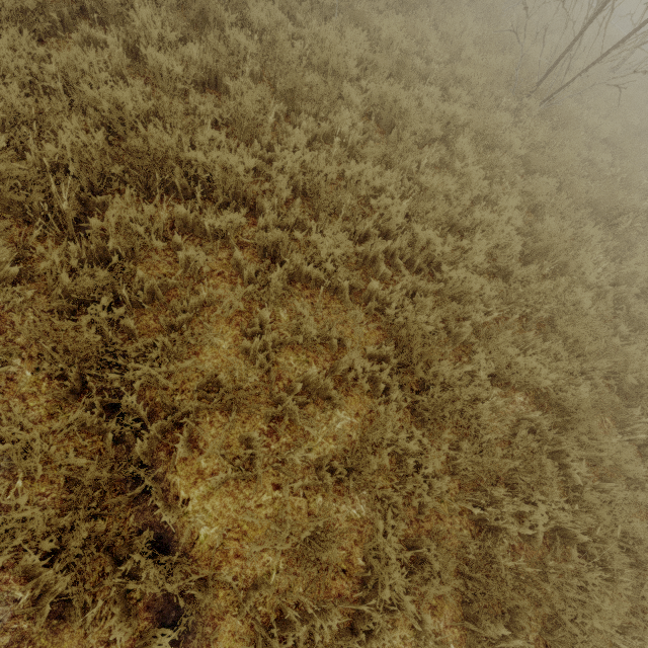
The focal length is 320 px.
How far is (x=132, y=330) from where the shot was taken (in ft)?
9.32

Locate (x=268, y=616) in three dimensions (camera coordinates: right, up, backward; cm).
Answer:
(-41, -216, -240)

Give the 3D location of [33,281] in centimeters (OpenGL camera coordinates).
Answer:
(-255, 37, -285)

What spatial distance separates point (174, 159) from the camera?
342 cm

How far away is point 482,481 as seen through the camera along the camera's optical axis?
3.45 meters

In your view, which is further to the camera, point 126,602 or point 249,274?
point 249,274

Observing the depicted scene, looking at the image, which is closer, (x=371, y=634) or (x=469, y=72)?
(x=371, y=634)

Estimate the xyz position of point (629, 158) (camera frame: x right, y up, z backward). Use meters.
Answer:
(7.63, 4.14, -8.10)

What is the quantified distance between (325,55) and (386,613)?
279 inches

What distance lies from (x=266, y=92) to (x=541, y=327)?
5289mm

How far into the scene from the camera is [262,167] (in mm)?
4160

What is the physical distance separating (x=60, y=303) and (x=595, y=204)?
355 inches

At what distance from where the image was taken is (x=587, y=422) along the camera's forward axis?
3.82 metres

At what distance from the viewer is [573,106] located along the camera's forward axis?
8.46 m

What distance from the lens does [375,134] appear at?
19.0 feet

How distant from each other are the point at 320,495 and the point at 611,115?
12.7m

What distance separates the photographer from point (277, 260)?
146 inches

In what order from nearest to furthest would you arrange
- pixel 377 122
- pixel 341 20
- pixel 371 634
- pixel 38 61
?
pixel 371 634
pixel 38 61
pixel 377 122
pixel 341 20

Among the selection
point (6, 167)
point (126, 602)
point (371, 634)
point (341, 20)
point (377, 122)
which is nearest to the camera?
point (126, 602)

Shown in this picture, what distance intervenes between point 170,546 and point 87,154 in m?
3.49

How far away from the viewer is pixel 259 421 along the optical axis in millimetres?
2984

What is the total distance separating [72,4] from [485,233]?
665 cm
